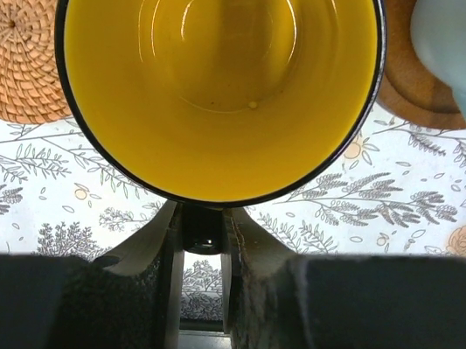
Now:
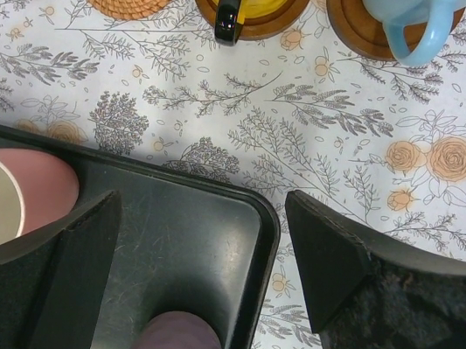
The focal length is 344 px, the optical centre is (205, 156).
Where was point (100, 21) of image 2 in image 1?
[3, 128]
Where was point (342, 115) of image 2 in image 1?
[385, 206]
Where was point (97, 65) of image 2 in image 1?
[20, 191]
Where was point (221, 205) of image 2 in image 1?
hidden
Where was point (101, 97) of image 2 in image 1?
[41, 232]
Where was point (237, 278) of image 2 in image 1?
out of view
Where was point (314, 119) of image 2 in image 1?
[347, 216]
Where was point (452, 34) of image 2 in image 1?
out of view
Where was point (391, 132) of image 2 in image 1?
[454, 216]
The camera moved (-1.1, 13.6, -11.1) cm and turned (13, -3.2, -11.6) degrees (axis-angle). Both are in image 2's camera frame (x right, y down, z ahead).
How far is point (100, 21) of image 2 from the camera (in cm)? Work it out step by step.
Same point in image 1: (3, 128)
Lens distortion: small
Without the rotation = (3, 128) rotated by (-13, 3.2, 11.6) degrees = (31, 169)
Disparity in y = 169 - 21 = 148 px
Pixels from centre = 169 - 156 = 13 px
Depth = (focal length * move down - pixels from centre * move ahead) / disparity = (344 * 13.6 - 13 * (-11.1)) / 148 = (4678.4 - (-144.3)) / 148 = 4822.7 / 148 = 32.6 cm
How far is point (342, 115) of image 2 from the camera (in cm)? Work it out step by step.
Same point in image 1: (385, 206)
Lens distortion: small
Without the rotation = (385, 206) rotated by (-13, 3.2, 11.6) degrees = (401, 335)
Disparity in y = 335 - 115 = 220 px
Pixels from centre = 335 - 156 = 179 px
Depth = (focal length * move down - pixels from centre * move ahead) / disparity = (344 * 13.6 - 179 * (-11.1)) / 220 = (4678.4 - (-1986.9)) / 220 = 6665.3 / 220 = 30.3 cm
